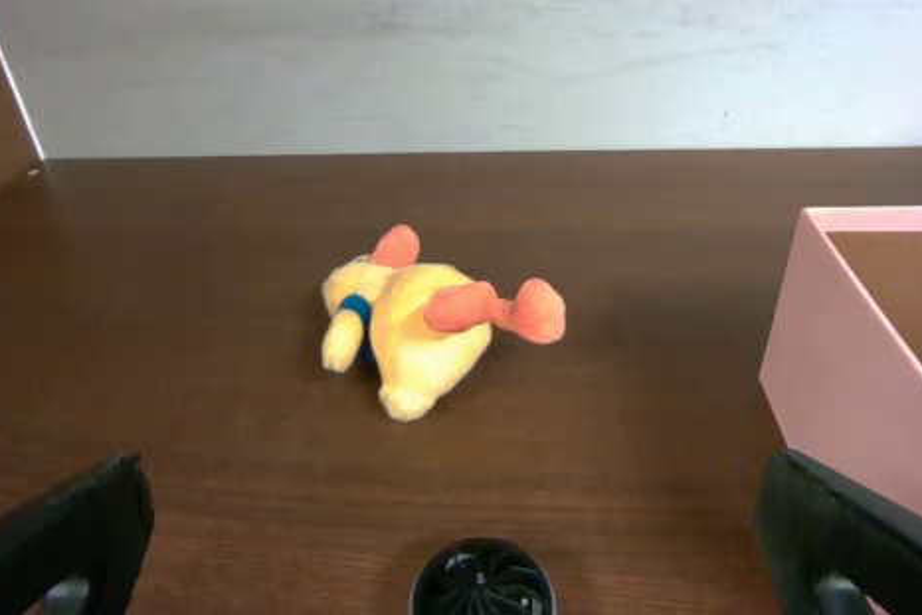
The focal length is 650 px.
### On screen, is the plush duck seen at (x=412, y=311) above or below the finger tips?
above

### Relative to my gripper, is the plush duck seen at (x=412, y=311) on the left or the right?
left

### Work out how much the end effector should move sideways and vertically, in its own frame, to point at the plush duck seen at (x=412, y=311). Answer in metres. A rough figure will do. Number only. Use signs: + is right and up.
(-0.02, -0.09)

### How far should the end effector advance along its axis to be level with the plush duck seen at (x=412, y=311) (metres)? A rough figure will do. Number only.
0.20

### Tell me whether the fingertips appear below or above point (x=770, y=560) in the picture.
above

